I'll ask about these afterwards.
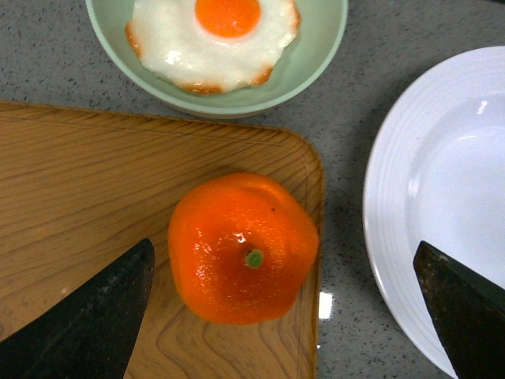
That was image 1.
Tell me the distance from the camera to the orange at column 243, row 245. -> roughly 133 mm
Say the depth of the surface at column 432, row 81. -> roughly 199 mm
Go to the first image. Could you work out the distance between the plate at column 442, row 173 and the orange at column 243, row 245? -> roughly 168 mm
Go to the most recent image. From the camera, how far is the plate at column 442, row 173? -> roughly 222 mm
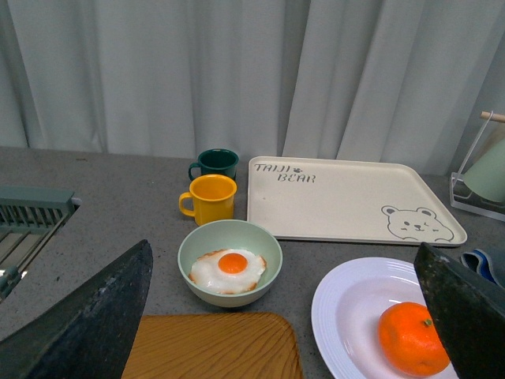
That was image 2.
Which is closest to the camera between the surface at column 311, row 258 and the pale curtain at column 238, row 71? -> the surface at column 311, row 258
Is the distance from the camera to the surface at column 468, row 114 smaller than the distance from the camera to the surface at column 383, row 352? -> no
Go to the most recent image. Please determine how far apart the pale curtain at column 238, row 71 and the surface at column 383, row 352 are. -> roughly 533 mm
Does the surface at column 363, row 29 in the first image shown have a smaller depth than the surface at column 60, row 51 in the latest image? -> yes
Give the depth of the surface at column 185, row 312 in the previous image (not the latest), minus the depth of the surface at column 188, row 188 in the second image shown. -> -450 mm
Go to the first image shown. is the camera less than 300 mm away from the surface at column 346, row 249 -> yes
